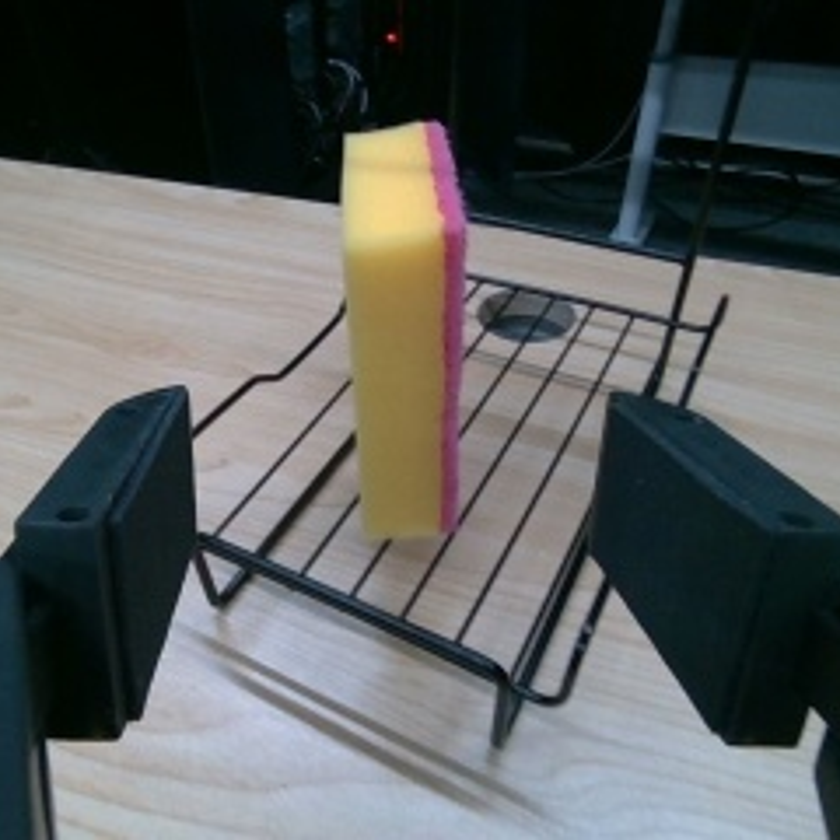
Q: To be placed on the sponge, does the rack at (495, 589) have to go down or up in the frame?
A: up
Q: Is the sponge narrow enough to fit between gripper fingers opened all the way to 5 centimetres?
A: yes
